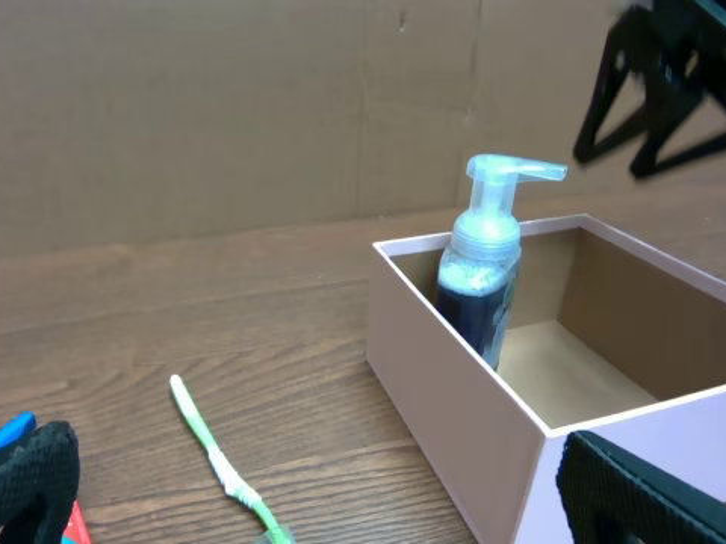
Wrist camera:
1. Is the green toothbrush @ [238, 490] left or right of the gripper, and by how much?
Probably 4.7 cm to the left.
2. After a 6 cm push forward along its pointing axis, is the end effector still shy of the green toothbrush @ [238, 490]? Reply YES or NO.
YES
3. Tell me the up/down offset of the green toothbrush @ [238, 490] relative to the end effector's line of sight in the wrist image.
Roughly 15.9 cm down.
